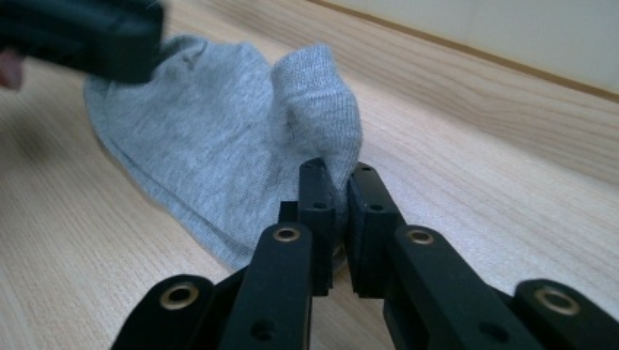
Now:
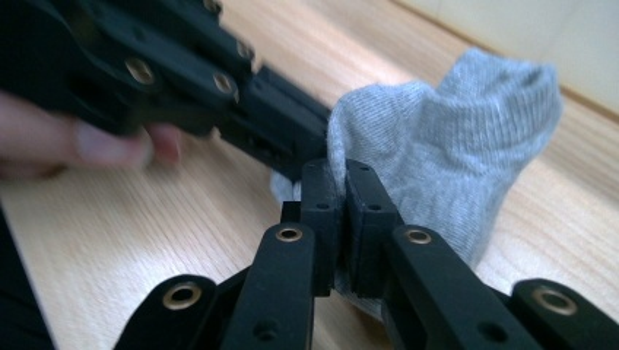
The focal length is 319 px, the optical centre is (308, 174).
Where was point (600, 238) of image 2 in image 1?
[408, 133]
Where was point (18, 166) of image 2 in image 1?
out of view
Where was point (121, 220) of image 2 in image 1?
[29, 197]
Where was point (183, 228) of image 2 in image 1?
[77, 193]
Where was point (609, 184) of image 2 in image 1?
[422, 91]
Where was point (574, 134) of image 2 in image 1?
[400, 58]
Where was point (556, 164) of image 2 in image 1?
[382, 84]
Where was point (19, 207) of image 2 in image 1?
out of view
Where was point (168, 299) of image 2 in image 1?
on the gripper
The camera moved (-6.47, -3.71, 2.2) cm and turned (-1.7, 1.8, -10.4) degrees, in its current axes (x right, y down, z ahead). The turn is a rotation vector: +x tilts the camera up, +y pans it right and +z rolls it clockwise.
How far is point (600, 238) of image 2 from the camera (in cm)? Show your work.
Same point in image 1: (408, 133)
Lens distortion: small
Corrected for the turn = (408, 133) rotated by (1.7, -1.8, 10.4) degrees = (404, 142)
Disparity in x = 404 - 600 = -196 px
Pixels from centre = 404 - 308 = 96 px
Depth = (focal length * move right - pixels from centre * move ahead) / disparity = (319 * (-6.47) - 96 * 2.2) / (-196) = (-2063.93 - 211.2) / (-196) = -2275.13 / (-196) = 11.6 cm
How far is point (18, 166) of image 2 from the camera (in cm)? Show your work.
Same point in image 1: out of view, so can't triangulate
Estimated depth: about 11.9 cm
